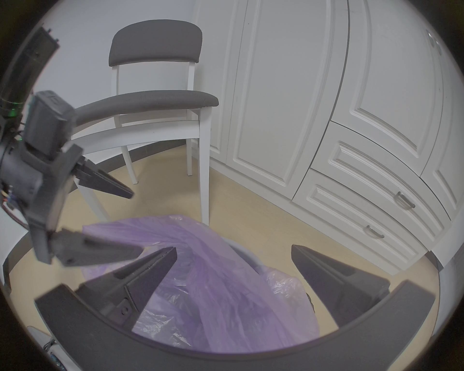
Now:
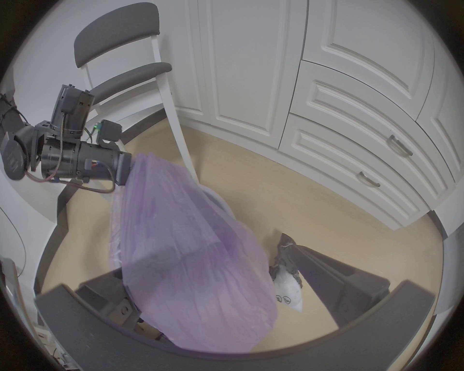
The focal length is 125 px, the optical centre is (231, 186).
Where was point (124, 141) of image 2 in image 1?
[132, 160]
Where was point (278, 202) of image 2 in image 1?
[289, 255]
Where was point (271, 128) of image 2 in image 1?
[288, 180]
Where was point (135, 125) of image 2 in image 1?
[147, 146]
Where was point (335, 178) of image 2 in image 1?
[343, 231]
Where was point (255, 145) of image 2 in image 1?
[268, 192]
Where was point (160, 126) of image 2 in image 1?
[173, 153]
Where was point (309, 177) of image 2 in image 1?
[317, 229]
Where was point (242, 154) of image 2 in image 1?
[254, 200]
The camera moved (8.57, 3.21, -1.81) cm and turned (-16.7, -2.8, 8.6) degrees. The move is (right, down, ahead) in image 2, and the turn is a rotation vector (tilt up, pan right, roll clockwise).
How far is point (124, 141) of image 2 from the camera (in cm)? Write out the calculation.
Same point in image 1: (132, 160)
Lens distortion: too large to triangulate
Depth by eye ~ 74.2 cm
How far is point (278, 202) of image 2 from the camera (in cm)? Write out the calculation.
Same point in image 1: (289, 255)
Lens distortion: too large to triangulate
Depth by eye ~ 47.5 cm
